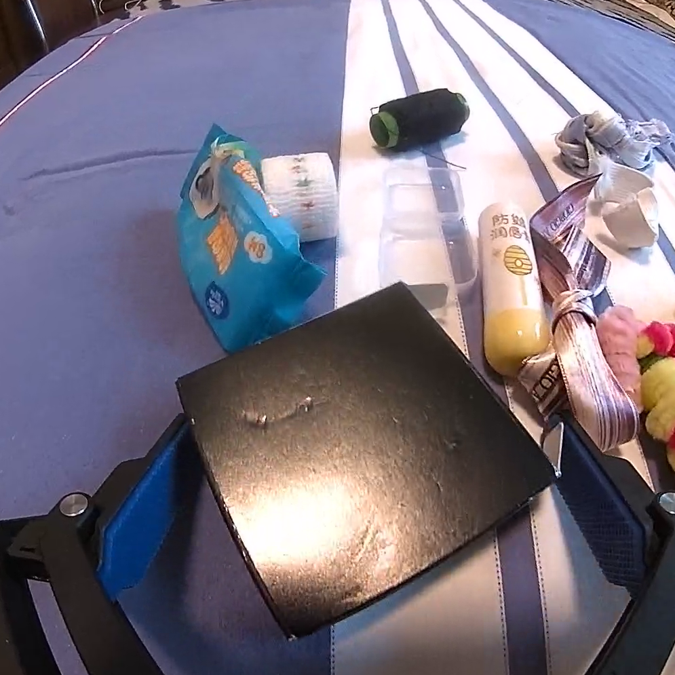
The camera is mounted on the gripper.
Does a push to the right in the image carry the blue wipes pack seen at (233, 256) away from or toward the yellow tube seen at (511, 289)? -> toward
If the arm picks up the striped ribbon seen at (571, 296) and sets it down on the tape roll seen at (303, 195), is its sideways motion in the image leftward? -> yes
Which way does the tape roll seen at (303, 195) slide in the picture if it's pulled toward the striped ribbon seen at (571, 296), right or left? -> right
